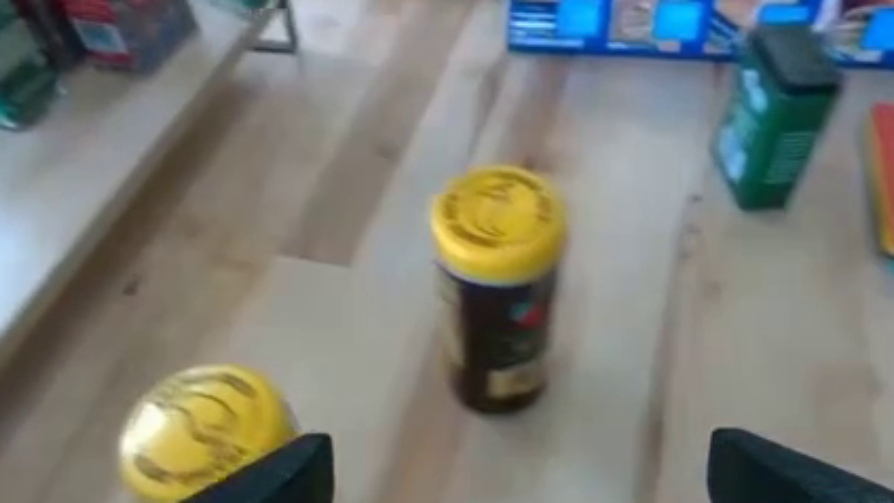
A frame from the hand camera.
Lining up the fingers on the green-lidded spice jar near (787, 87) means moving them one hundred fifty-three millimetres to the right and sixty millimetres up.
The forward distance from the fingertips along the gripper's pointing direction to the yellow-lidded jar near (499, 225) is one hundred forty-three millimetres.
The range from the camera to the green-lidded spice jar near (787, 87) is three hundred thirty-one millimetres.
